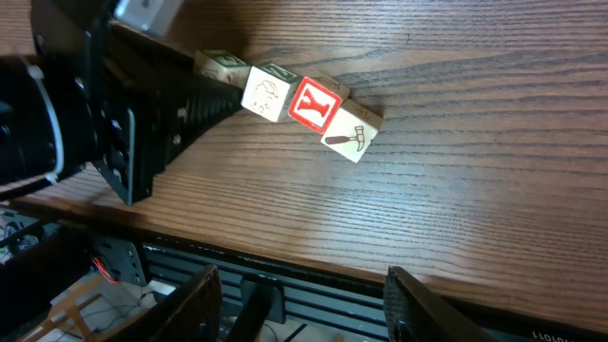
A grasp on the hammer block at (355,124) requires a jaw opening of about 2.9 cm.
